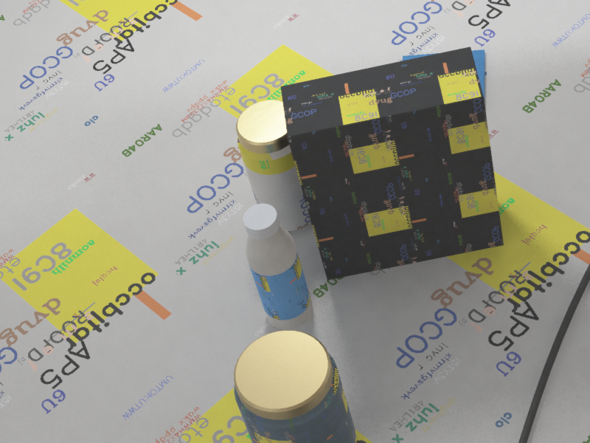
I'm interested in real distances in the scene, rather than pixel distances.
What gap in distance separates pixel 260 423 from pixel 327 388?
0.200 ft

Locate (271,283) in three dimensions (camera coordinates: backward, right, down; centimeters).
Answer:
(-134.8, -2.1, 5.5)

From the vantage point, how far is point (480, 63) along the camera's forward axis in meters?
1.571

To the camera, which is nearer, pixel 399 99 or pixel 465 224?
pixel 399 99

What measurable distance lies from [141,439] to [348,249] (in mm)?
255

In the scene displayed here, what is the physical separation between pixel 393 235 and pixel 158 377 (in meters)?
0.252

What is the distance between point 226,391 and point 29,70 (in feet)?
1.719

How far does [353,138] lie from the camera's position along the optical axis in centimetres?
129.0

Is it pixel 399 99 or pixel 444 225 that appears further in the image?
pixel 444 225

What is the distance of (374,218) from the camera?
136.9 cm

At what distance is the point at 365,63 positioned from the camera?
5.282ft

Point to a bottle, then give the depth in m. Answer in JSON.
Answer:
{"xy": [276, 269], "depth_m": 1.333}

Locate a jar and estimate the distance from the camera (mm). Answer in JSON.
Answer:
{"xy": [271, 162], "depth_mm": 1396}

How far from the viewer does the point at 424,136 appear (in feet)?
4.252

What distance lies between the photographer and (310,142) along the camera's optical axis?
128.8 centimetres

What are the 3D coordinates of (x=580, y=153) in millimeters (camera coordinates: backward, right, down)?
(-1471, 277, -66)

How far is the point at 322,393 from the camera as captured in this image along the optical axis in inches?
47.63

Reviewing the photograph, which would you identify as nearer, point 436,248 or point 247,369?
point 247,369

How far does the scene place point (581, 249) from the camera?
54.93 inches
